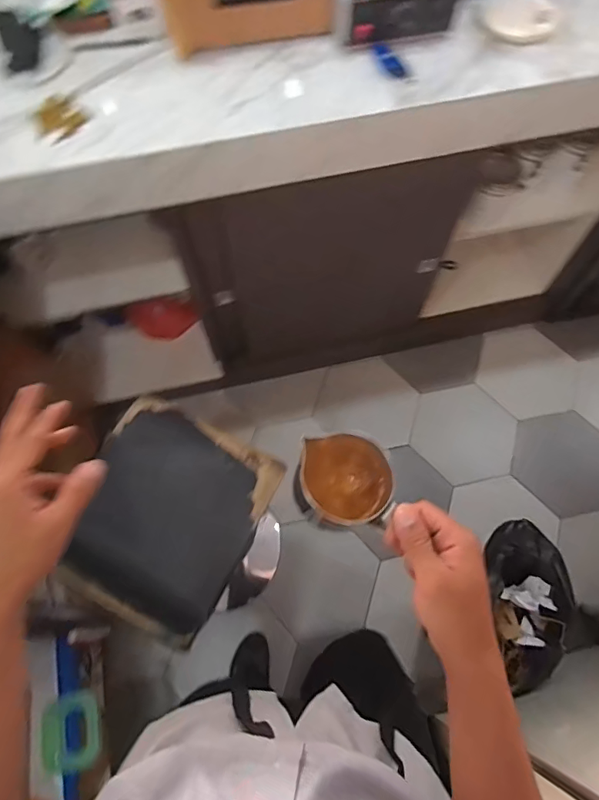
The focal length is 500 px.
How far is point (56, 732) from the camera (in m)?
0.929
